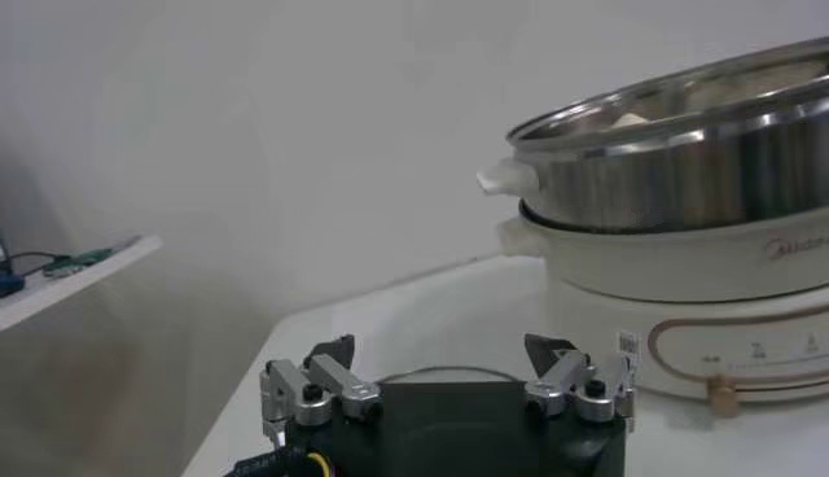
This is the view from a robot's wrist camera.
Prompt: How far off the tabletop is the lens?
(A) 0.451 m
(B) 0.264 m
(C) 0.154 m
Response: B

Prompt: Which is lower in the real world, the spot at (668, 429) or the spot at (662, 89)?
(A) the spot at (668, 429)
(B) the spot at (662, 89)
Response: A

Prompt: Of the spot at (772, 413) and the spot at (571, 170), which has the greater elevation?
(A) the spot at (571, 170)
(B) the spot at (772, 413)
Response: A

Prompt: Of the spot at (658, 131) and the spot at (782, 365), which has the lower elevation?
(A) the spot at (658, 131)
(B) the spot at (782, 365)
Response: B

